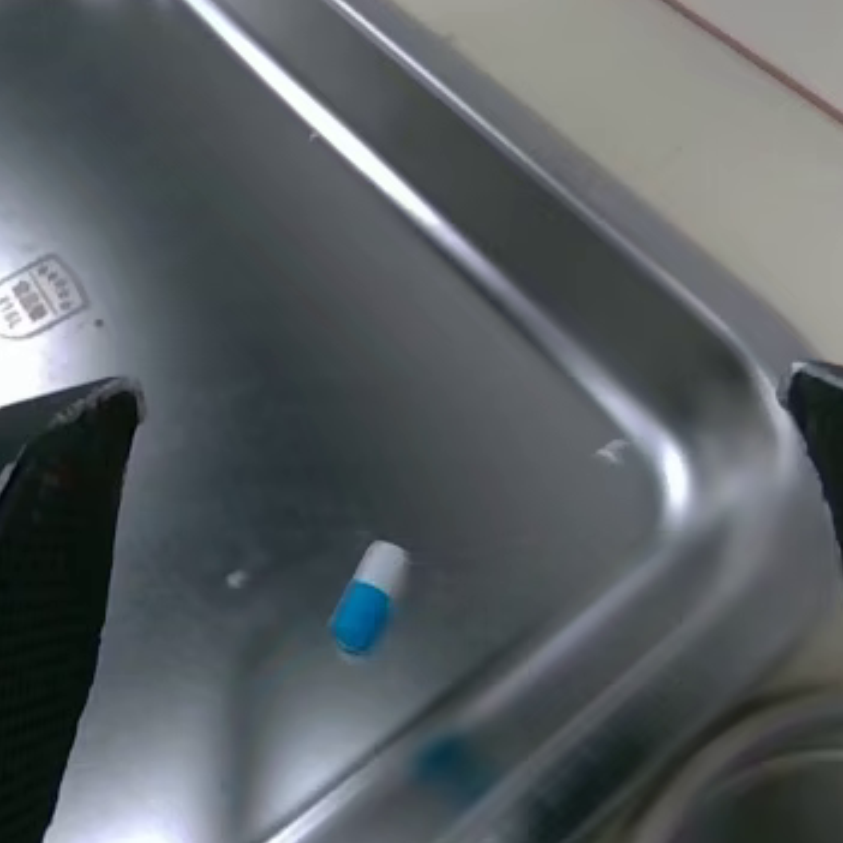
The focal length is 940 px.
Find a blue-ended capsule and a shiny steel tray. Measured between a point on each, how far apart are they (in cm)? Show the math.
Blue-ended capsule: at (361, 616), depth ≈ 16.3 cm
Shiny steel tray: at (20, 123), depth ≈ 25.0 cm
Gap across the image ≈ 14.1 cm
Depth gap = 25.0 - 16.3 = 8.7 cm
Straight-line distance = sqrt(gap across the image^2 + depth gap^2) = sqrt(14.1^2 + 8.7^2) = 16.6 cm
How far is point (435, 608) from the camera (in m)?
0.167
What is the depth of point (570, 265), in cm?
19.5
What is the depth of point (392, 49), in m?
0.229
